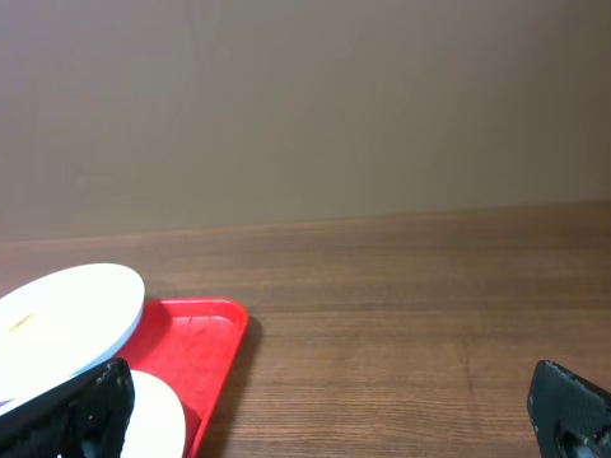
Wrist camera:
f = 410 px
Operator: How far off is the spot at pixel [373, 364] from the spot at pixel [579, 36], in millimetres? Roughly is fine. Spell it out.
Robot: Four hundred sixty millimetres.
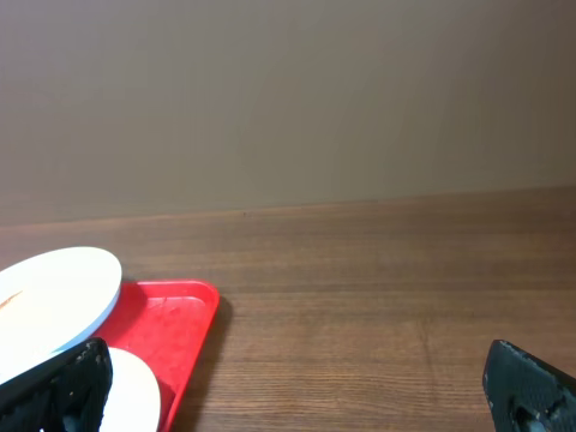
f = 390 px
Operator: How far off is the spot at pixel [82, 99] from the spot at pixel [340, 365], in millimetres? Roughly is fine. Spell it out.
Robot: Five hundred twenty-nine millimetres.
